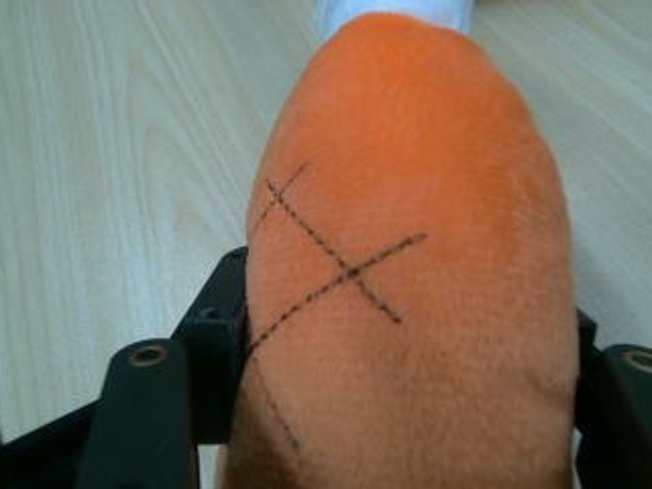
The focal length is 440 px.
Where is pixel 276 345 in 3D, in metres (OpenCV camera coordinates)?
(-0.008, 0.015, 0.068)

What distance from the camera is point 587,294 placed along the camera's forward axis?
0.367 ft

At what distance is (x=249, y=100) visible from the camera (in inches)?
6.38

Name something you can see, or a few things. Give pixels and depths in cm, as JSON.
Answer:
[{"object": "toy", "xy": [400, 194], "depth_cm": 6.4}]

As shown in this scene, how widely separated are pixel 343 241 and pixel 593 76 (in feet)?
0.41

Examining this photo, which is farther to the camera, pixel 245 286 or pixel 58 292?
pixel 58 292

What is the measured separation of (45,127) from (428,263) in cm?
17.6

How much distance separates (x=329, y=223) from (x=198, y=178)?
9.6cm

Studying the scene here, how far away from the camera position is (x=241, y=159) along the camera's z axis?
0.15 m

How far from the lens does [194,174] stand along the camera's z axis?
0.15 metres

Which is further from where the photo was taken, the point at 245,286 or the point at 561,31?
the point at 561,31

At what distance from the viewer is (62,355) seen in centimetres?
12.8

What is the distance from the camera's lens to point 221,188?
146 millimetres

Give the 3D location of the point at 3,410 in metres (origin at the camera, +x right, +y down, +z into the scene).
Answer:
(-0.091, 0.047, 0.123)

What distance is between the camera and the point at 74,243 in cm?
14.6

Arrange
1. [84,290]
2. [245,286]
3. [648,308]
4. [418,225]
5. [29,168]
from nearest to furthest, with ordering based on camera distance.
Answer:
[418,225], [245,286], [648,308], [84,290], [29,168]

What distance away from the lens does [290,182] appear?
0.239 ft
